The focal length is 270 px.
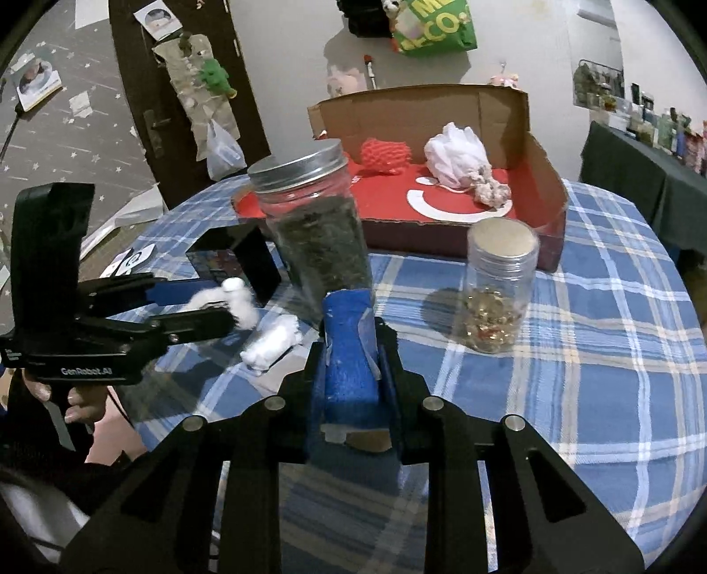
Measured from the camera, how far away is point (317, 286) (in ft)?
0.56

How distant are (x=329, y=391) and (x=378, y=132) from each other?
44.4 centimetres

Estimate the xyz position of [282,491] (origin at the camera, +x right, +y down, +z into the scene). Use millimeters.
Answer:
(-39, 119, 117)

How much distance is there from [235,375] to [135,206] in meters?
1.16

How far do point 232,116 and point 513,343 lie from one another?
5.472 feet

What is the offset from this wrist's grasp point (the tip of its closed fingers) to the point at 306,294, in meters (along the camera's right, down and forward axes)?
(-0.030, -0.028, 0.050)

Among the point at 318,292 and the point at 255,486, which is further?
the point at 318,292

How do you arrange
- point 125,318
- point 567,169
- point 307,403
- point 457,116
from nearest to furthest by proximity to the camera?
point 307,403 → point 125,318 → point 457,116 → point 567,169

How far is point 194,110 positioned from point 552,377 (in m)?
1.57

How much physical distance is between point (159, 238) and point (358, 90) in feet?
3.67

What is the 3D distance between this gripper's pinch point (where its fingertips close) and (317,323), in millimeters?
76

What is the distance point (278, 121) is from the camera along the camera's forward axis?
1.44 m

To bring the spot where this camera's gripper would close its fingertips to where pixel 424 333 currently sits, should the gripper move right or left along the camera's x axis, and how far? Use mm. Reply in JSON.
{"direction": "right", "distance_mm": 50}

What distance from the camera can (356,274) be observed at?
175mm

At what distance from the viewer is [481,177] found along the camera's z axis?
0.29m

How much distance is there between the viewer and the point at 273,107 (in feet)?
4.53

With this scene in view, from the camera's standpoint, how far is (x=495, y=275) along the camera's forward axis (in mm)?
123

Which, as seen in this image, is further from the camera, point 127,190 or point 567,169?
point 567,169

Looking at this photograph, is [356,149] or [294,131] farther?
[294,131]

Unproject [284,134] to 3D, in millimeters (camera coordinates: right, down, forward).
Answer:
(-416, -917, 1494)

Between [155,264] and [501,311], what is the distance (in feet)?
1.54

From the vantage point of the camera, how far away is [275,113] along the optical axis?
1408mm

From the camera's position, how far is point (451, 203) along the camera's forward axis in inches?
11.99

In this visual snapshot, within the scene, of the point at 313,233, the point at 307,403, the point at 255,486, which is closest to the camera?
the point at 255,486

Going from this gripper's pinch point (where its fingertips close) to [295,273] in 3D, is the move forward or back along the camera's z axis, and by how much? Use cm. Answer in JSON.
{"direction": "forward", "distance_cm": 3.8}

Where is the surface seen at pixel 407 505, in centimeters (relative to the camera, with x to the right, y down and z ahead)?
(2.8, 11.3, 10.1)

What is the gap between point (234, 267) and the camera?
0.21m
